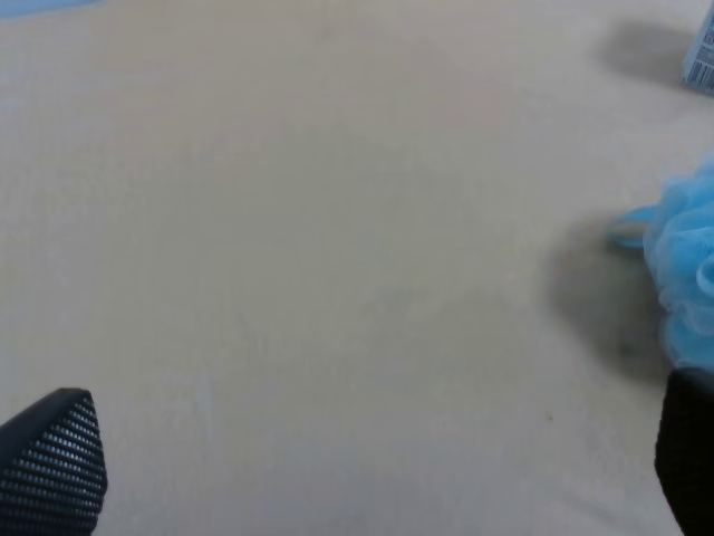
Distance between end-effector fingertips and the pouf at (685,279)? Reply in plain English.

29.1 cm from the fingertips.

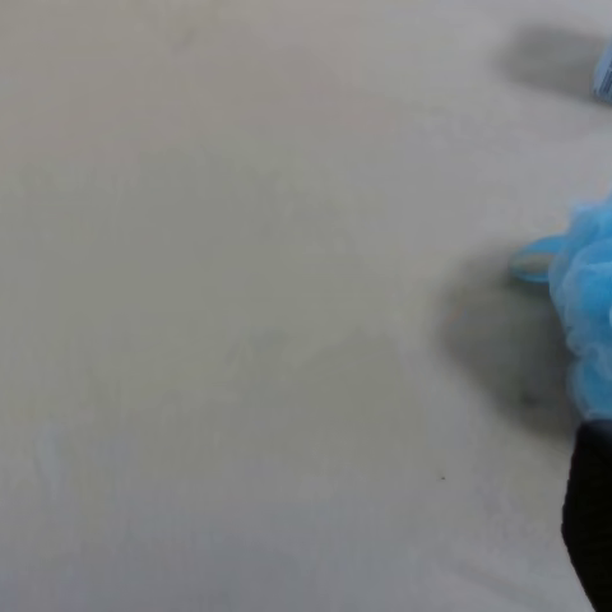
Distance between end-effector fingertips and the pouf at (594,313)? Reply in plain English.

29.2 cm from the fingertips.

